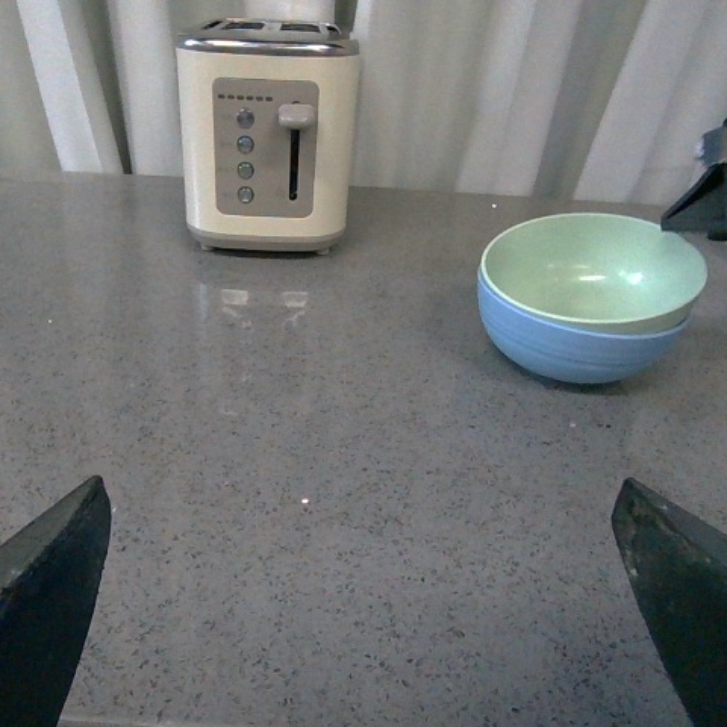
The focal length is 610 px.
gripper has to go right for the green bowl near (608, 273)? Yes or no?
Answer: Yes
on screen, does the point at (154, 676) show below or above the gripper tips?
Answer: The point at (154, 676) appears below the gripper tips in the picture.
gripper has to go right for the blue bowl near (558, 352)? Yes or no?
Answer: Yes
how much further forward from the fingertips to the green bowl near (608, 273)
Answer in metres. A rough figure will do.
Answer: 0.35 metres ahead.
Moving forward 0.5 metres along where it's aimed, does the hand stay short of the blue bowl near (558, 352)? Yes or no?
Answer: No
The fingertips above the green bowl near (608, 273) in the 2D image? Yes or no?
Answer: No.
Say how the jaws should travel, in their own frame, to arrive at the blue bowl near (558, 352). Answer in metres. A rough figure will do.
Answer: Move 0.15 metres to the right, 0.11 metres down and 0.25 metres forward.
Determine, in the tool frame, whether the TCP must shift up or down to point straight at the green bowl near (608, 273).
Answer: It's down.
